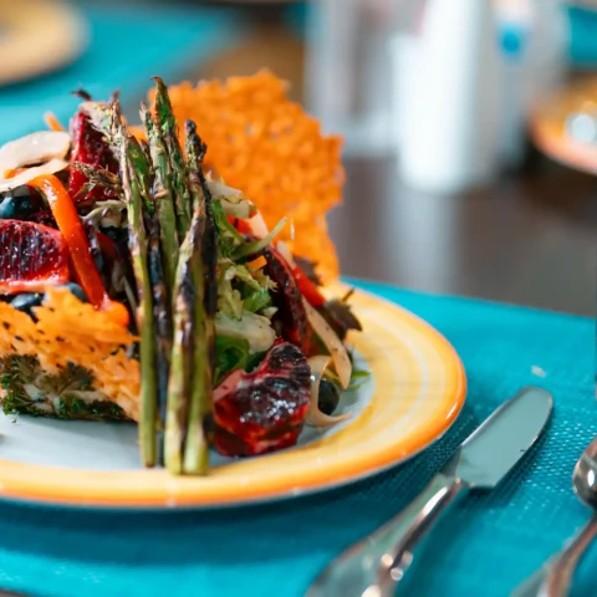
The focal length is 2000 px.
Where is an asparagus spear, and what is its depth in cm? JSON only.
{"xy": [144, 276], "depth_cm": 74.5}
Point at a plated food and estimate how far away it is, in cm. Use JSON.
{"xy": [123, 327], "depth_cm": 71.6}
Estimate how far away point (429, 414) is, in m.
0.75
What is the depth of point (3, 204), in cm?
79.0
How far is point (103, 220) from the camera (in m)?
0.78
